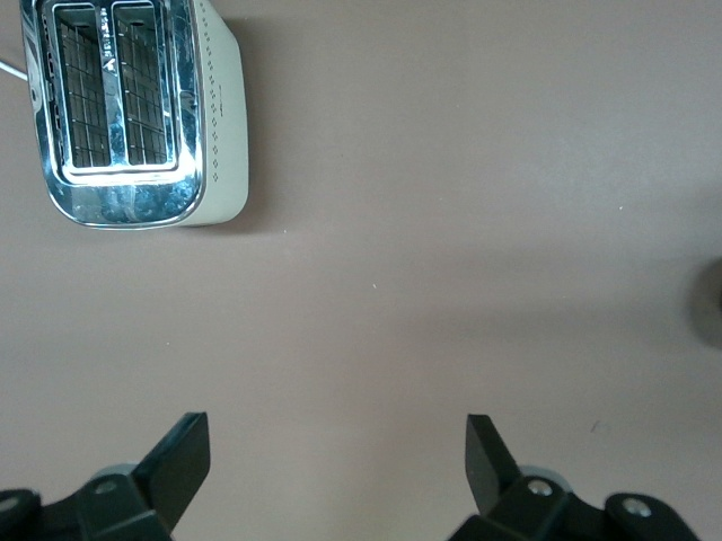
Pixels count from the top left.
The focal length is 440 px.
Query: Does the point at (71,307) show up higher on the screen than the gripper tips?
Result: yes
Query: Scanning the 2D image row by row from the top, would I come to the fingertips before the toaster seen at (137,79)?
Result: no
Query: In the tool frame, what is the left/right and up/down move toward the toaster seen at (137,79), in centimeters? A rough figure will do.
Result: 21 centimeters left, 23 centimeters up
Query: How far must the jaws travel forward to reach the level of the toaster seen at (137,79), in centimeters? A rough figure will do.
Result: 27 centimeters
